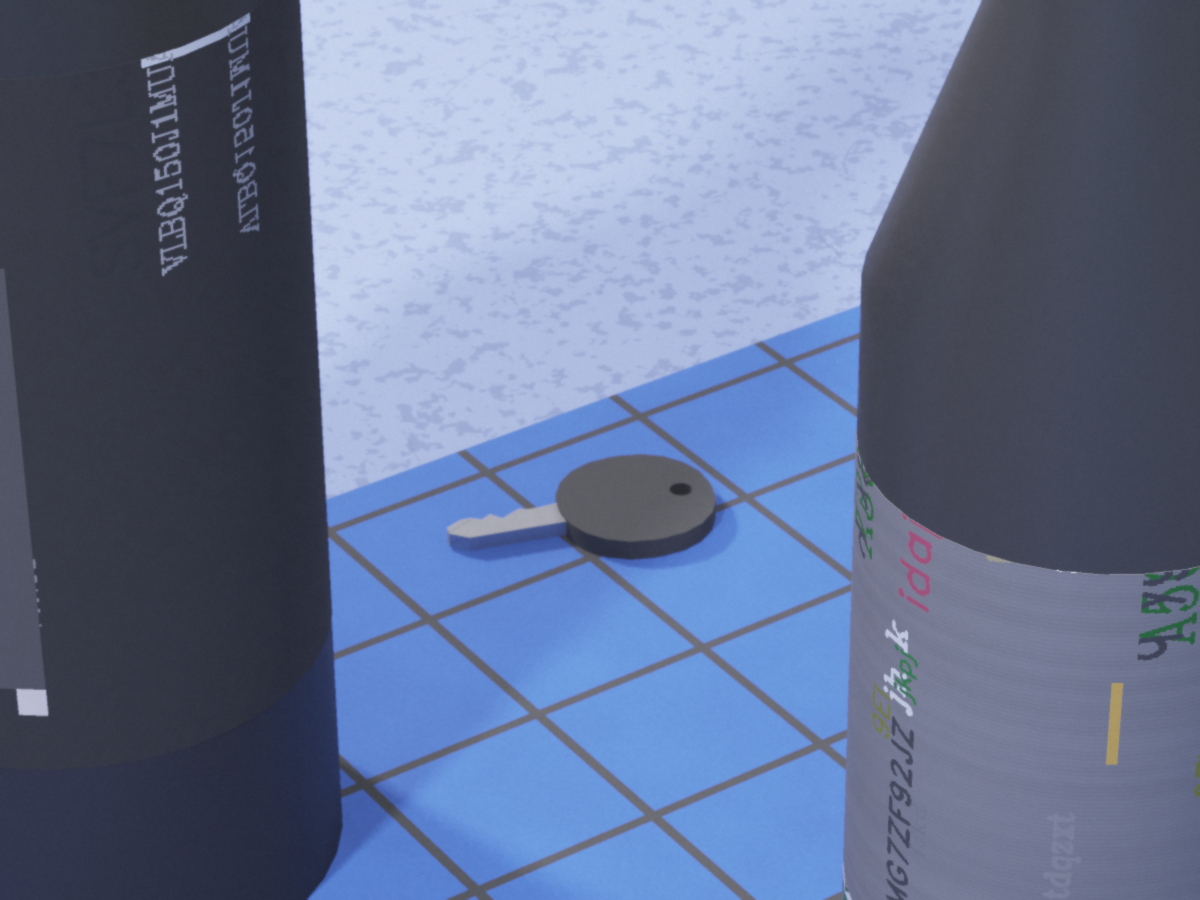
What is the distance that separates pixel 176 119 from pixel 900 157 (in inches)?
12.21

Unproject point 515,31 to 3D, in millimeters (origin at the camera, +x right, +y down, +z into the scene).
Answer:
(-18, -89, 876)

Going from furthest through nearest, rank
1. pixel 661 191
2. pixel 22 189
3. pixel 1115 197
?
pixel 661 191 → pixel 22 189 → pixel 1115 197

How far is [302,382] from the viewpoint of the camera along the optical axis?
0.583 meters

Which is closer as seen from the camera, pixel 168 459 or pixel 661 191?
pixel 168 459

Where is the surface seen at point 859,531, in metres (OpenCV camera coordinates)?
(0.033, 0.010, 0.519)

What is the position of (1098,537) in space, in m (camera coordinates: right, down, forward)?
(0.059, 0.010, 0.489)

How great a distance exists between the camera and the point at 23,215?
0.538 m

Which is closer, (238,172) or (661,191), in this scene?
(238,172)

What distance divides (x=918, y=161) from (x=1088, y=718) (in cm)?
7.1

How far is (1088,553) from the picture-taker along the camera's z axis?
0.491 metres

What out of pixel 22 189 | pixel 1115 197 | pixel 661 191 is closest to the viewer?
pixel 1115 197

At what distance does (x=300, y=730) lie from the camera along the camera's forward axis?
608 mm

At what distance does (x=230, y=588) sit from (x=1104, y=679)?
0.460ft

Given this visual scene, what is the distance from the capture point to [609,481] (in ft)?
2.348

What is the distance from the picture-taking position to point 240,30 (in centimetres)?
54.2

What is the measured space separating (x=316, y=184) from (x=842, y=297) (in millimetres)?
112

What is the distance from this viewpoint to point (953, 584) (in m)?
0.501

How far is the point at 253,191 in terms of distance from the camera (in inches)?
21.88

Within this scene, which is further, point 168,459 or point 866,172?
point 866,172

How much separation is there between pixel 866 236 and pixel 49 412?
0.278m

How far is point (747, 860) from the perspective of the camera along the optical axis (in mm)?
632
